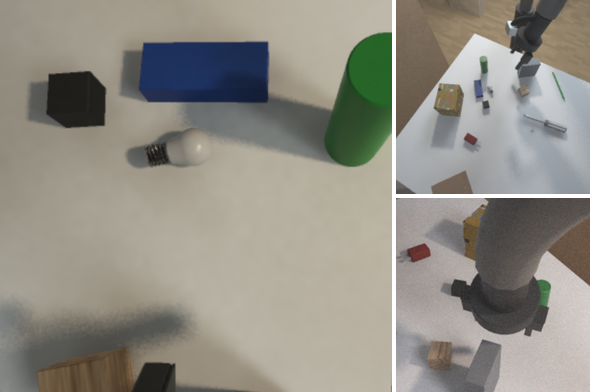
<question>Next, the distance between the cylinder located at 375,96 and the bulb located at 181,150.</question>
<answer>Somewhere around 0.105 meters.</answer>
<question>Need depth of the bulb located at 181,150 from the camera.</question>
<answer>That's 0.222 meters.</answer>
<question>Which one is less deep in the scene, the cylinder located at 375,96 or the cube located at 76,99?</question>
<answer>The cylinder, by the look of it.</answer>
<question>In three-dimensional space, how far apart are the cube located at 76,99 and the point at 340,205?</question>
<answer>I get 0.148 meters.</answer>
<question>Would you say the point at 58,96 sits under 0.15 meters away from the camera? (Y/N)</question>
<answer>N</answer>
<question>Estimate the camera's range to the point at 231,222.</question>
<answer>I'd estimate 0.229 meters.</answer>
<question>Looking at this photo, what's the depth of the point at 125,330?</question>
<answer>Roughly 0.229 meters from the viewpoint.</answer>
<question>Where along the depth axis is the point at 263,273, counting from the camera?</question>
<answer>0.220 meters or so.</answer>
